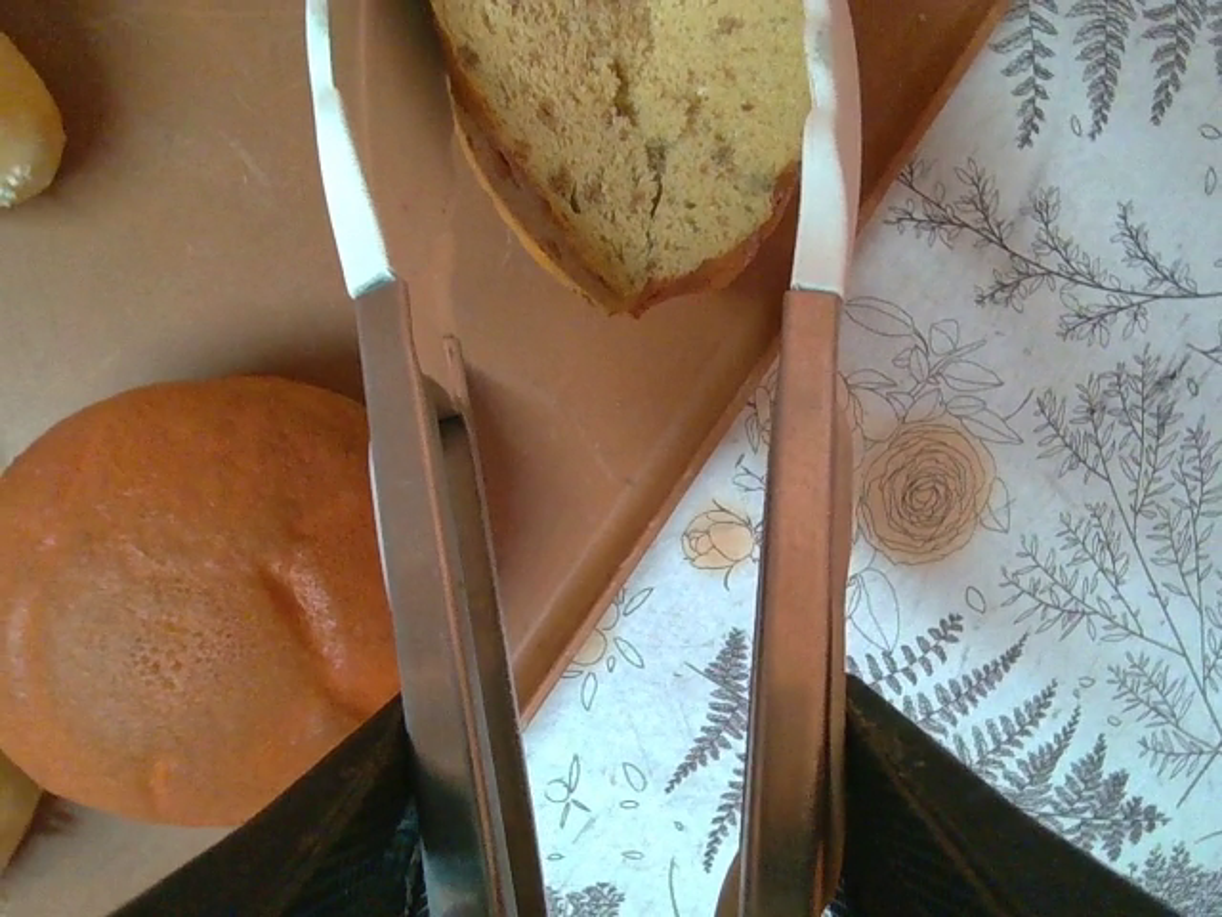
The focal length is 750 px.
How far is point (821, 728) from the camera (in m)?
0.076
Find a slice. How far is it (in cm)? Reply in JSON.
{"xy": [631, 134], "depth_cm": 11.5}
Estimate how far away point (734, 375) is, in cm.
18.2
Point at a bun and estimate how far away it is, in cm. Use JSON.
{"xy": [172, 593], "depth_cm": 12.4}
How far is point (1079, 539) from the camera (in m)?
0.207
